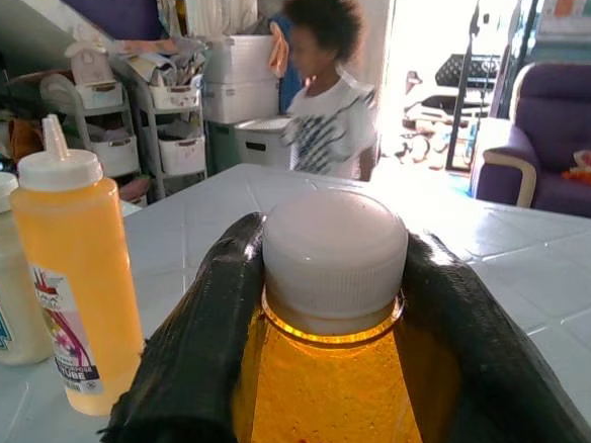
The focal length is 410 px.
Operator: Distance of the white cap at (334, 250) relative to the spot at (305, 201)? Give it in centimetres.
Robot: 1.9 cm.
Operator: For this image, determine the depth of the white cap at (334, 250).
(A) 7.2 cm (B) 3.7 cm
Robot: (A)
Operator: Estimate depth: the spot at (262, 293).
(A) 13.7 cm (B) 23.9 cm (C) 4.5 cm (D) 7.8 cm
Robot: (D)
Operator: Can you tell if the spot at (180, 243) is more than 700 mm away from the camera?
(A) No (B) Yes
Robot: (A)
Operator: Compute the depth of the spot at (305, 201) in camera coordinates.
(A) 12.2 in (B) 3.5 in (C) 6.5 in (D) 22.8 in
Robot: (B)
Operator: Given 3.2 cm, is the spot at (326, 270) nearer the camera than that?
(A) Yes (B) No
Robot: (B)
